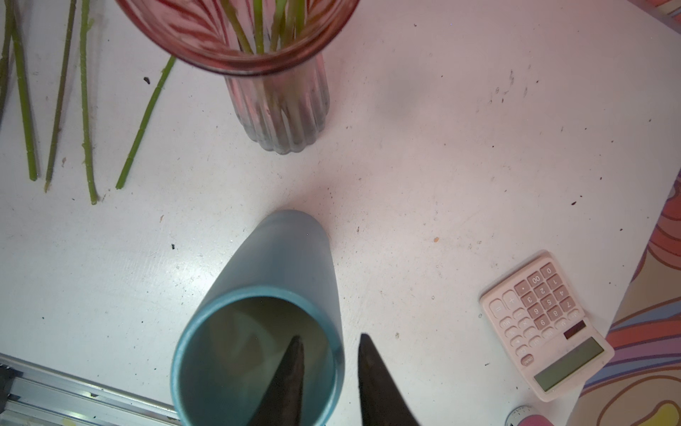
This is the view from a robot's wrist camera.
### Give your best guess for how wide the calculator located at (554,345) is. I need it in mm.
121 millimetres

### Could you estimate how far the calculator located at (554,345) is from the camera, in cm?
32.9 centimetres

